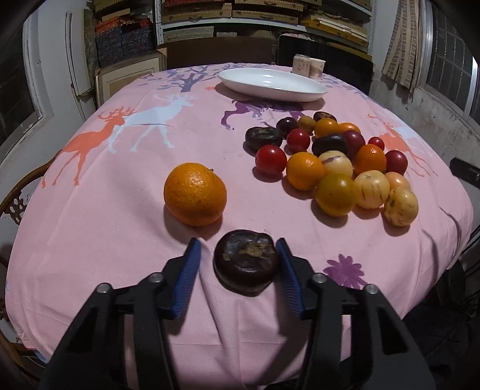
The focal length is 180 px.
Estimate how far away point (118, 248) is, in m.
0.117
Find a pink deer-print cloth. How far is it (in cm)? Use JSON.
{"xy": [97, 222], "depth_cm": 13.0}
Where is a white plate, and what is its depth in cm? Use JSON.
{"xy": [265, 90], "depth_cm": 28.0}
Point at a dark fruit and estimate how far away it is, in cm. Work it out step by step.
Pixel: (245, 257)
Endpoints: (213, 256), (278, 269)
Span in pixels = sqrt((278 - 213)^2 + (269 - 256)^2) = 66 px
True span: about 3.8 cm
Depth = focal length * true span / span in pixels = 180 * 3.8 / 66 = 10.4 cm
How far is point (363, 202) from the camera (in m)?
0.142
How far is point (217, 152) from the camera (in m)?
0.202
